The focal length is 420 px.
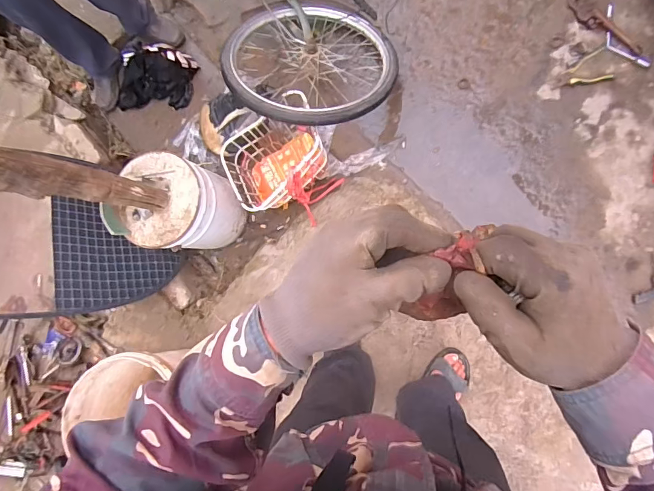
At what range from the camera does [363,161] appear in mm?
1482

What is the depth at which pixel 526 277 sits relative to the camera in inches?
10.30

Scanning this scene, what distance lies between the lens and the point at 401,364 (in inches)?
50.93

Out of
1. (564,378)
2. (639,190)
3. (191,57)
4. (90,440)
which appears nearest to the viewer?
(564,378)

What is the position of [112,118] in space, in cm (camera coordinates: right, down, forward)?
(-86.0, -50.8, 169.6)

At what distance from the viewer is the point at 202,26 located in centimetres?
165.3

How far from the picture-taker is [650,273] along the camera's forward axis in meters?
1.290

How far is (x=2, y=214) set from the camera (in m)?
1.422

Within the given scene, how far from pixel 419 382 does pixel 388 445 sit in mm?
715

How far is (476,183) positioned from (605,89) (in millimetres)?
493

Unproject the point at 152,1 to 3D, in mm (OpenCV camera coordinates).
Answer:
(-702, -982, 1700)

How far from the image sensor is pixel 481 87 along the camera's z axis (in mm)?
1432

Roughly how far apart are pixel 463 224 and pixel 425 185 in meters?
0.185

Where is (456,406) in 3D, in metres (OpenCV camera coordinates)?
(0.354, 0.440, 1.159)

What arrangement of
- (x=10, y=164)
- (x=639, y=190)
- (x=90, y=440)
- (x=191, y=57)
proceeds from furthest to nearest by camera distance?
1. (x=191, y=57)
2. (x=639, y=190)
3. (x=10, y=164)
4. (x=90, y=440)

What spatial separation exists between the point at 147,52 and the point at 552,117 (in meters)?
1.418

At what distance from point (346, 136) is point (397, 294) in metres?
1.293

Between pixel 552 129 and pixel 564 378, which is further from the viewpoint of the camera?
pixel 552 129

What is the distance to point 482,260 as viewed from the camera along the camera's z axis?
277 mm

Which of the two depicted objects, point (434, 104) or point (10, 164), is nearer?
point (10, 164)

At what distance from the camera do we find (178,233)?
3.984 ft

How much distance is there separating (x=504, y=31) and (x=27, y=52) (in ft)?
6.228

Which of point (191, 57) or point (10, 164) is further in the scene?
point (191, 57)
